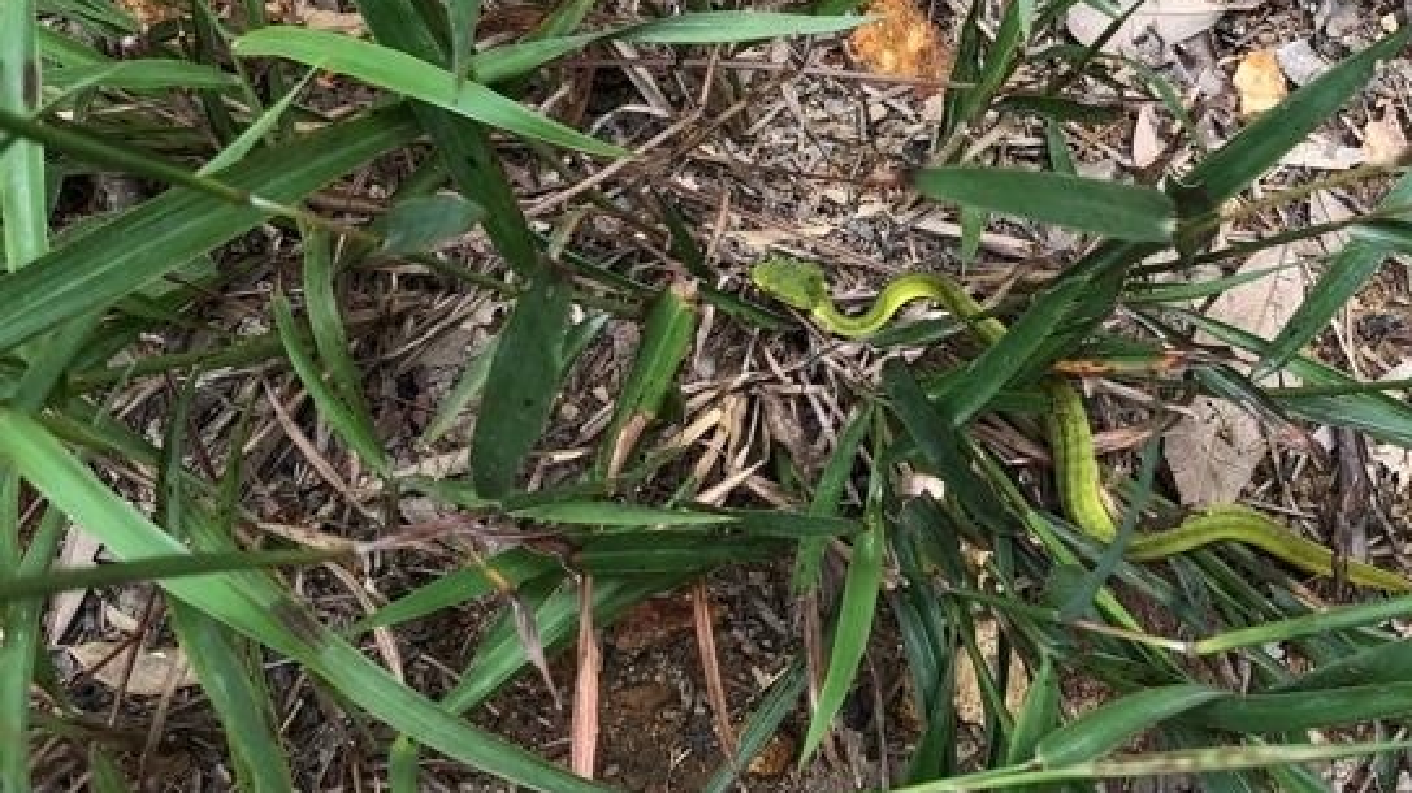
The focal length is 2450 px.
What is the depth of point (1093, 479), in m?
0.624
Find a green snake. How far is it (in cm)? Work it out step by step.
Location: (1062, 430)
Endpoints: (778, 258), (1397, 578)
Span in the image = √((1397 − 778)² + (578 − 258)²) = 697 px
Physical span ≈ 17.6 cm
Depth = focal length × physical span ÷ span in the image = 2450 × 17.6 ÷ 697 = 61.9 cm
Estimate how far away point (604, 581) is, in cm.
59.7
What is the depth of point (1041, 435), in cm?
65.1
